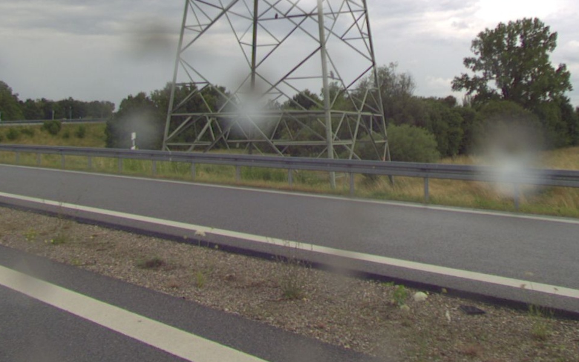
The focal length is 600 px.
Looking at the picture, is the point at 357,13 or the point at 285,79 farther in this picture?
the point at 357,13

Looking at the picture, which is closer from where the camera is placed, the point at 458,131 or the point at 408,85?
the point at 408,85

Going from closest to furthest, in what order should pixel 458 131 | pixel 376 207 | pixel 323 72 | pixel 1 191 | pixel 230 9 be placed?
pixel 376 207
pixel 1 191
pixel 323 72
pixel 230 9
pixel 458 131

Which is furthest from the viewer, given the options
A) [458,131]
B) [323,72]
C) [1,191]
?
[458,131]

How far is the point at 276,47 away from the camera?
39.1 metres

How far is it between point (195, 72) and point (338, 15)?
8.26 metres

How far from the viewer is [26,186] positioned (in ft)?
49.4

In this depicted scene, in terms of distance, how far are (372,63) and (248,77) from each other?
847 cm

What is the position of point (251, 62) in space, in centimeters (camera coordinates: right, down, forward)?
(-252, -774, 4018)

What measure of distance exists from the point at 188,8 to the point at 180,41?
1.84 m

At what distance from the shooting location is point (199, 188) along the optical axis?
607 inches

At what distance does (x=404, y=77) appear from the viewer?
6043 centimetres

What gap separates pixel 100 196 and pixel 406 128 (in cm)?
4433

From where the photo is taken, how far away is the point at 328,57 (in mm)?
29551

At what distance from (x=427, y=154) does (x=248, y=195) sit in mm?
40215

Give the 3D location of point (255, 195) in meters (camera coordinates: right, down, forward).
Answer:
(-0.78, 0.31, 14.04)

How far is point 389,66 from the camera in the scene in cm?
6162

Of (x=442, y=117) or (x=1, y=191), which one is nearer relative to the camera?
(x=1, y=191)

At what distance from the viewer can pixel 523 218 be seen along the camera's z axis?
414 inches

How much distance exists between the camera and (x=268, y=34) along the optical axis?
1549 inches

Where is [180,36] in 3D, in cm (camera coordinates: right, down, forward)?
(-597, -771, 3253)

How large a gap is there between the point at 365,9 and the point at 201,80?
11.5 meters

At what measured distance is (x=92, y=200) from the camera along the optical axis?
12.0 meters
